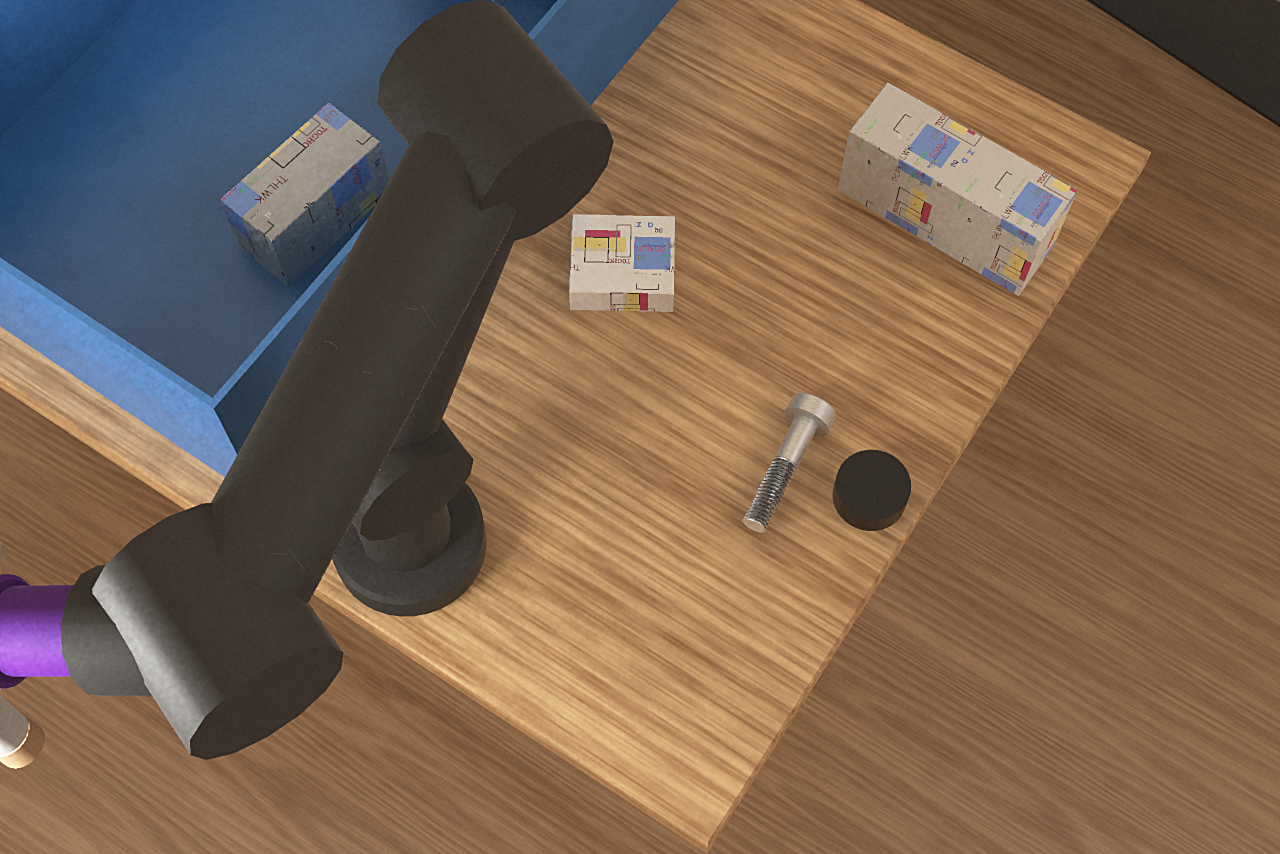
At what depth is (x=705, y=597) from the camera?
1331 millimetres

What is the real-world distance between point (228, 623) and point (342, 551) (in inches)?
17.85

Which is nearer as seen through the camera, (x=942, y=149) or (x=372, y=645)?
(x=942, y=149)

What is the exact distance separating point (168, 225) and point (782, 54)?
546mm

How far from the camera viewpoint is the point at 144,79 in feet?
4.994

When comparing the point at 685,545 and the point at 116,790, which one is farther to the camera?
the point at 116,790

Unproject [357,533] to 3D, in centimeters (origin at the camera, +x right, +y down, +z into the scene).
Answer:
(-21.1, 8.0, 131.4)

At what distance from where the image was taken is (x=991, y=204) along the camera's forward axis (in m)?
1.373

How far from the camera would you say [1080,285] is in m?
2.364

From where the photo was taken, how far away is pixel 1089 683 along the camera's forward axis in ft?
7.004

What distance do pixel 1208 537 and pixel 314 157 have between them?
51.84 inches

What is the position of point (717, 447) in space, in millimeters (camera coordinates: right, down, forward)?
(61, 16, 1383)

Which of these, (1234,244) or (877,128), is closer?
(877,128)

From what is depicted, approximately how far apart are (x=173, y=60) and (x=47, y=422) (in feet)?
2.899

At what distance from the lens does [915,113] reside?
1.408 metres

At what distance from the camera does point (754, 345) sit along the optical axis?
142.0 cm

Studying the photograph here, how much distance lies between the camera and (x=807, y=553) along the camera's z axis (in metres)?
1.346
